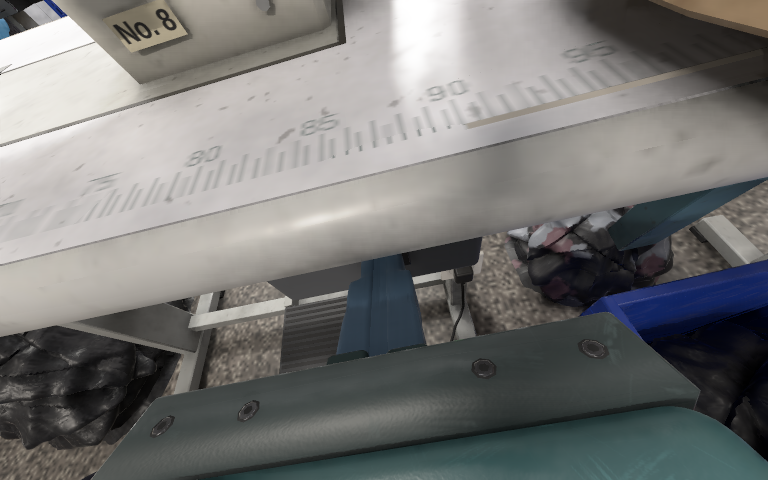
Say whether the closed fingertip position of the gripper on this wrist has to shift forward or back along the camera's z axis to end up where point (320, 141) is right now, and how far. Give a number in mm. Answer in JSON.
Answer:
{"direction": "back", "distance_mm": 50}

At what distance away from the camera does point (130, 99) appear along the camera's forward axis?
6.48 inches

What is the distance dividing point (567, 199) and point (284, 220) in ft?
0.295

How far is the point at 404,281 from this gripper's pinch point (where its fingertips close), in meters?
0.042

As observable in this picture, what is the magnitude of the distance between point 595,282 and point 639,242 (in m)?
0.453

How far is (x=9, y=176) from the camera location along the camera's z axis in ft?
0.468

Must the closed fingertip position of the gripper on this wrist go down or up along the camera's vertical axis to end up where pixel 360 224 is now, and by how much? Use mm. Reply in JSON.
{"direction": "up", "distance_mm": 17}

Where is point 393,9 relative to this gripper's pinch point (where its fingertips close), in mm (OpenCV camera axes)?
(5, -141, 2)

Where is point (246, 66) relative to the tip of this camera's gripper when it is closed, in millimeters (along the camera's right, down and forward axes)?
(-77, -110, 2)

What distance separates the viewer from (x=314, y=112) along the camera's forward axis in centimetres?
11.4

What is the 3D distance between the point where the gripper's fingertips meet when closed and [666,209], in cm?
26.9

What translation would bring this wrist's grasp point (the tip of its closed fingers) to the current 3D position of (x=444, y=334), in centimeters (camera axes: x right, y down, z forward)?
(17.1, 25.6, 62.8)

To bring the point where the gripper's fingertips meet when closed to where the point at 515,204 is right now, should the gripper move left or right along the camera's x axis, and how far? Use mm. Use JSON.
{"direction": "right", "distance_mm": 40}

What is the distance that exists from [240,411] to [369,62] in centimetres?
13.9

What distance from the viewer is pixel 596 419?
0.043 meters

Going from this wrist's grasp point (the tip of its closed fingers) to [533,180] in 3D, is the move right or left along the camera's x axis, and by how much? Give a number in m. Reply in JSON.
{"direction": "right", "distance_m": 0.044}

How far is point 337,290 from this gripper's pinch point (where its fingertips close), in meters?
0.101

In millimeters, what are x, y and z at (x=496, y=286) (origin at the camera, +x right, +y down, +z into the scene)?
(336, 139, 822)

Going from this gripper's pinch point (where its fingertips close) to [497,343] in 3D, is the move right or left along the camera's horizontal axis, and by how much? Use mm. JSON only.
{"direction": "right", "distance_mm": 24}

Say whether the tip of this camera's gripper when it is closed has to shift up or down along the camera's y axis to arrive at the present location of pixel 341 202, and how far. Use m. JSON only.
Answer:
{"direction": "up", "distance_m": 0.024}
